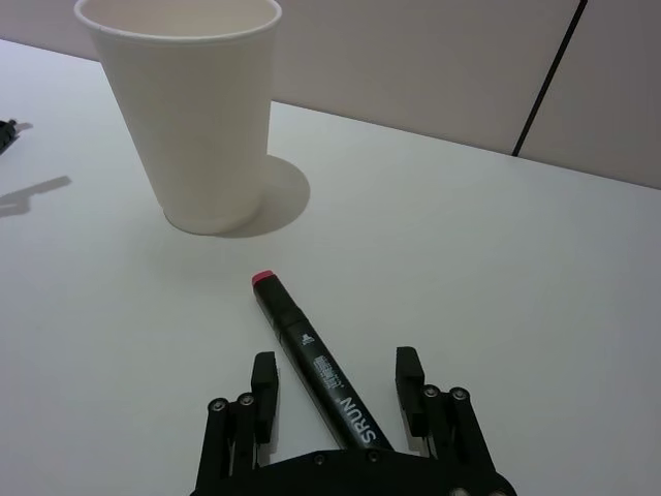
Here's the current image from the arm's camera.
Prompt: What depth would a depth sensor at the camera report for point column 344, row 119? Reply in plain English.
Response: Point column 344, row 119 has a depth from the camera of 352 millimetres.

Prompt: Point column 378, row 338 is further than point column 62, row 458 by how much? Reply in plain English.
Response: Depth-wise, point column 378, row 338 exceeds point column 62, row 458 by 53 millimetres.

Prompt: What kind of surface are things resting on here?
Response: They are resting on a smooth, plain white surface.

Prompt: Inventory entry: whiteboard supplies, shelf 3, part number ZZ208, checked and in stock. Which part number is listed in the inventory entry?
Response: The listed part number is ZZ208.

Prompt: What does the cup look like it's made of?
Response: Probably paper

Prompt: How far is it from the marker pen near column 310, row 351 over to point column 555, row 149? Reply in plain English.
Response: A string stretched from the marker pen near column 310, row 351 to point column 555, row 149 would measure 278 millimetres.

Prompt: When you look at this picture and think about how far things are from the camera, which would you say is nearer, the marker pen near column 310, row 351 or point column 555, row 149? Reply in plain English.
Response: For the marker pen near column 310, row 351 versus point column 555, row 149, closer to the camera is the marker pen near column 310, row 351.

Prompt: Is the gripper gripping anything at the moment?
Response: No, its jaws are open

